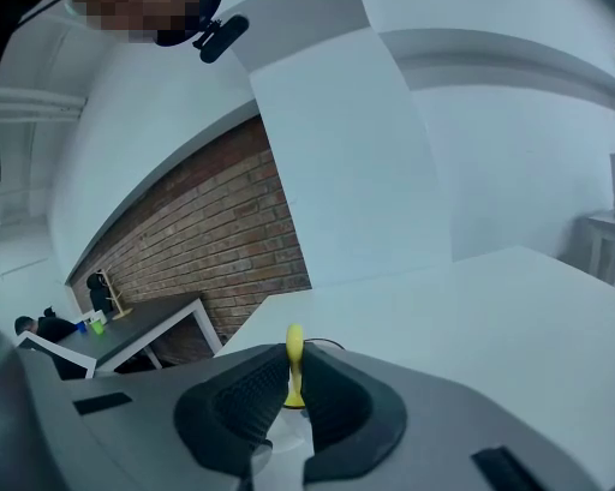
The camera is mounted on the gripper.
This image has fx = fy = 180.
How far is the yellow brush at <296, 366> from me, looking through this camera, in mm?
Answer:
around 96 mm
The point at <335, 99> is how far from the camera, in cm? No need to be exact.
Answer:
around 40 cm
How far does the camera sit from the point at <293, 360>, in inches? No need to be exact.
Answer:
around 4 in
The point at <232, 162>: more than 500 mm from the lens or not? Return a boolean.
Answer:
true
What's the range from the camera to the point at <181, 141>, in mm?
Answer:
around 579 mm
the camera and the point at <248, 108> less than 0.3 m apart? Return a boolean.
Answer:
false
